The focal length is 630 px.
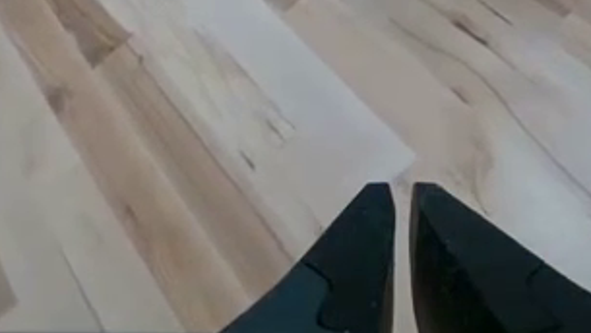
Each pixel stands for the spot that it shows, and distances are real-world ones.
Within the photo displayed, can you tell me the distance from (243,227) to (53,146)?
0.576ft

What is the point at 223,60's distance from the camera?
0.450 metres

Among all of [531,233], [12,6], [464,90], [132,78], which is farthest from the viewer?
[12,6]

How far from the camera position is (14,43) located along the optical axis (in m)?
0.534

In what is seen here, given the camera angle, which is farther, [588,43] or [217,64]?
[217,64]

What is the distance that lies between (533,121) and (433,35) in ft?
0.285

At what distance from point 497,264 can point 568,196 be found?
0.291m

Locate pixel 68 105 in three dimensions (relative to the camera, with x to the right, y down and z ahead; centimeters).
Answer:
(-17.2, -4.8, 48.9)

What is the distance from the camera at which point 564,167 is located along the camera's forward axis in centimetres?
34.2

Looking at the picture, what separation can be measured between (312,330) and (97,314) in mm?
389

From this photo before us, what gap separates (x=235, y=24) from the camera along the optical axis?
0.457m

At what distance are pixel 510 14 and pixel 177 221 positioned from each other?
0.253 meters

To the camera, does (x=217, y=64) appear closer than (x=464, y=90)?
No

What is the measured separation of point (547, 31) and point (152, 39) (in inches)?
11.28

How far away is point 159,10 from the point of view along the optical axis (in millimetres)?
489

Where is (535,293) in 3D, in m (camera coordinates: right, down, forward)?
(0.026, 0.014, 0.067)

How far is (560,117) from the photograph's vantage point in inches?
13.82

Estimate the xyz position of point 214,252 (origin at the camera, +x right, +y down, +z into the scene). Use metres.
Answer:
(-0.050, 0.053, 0.405)

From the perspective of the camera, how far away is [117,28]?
498 millimetres

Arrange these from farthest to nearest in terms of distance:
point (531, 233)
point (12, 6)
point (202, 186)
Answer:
point (12, 6) > point (202, 186) > point (531, 233)

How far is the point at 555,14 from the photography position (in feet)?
1.217

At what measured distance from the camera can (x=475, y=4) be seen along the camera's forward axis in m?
0.392

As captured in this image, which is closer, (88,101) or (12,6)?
(88,101)
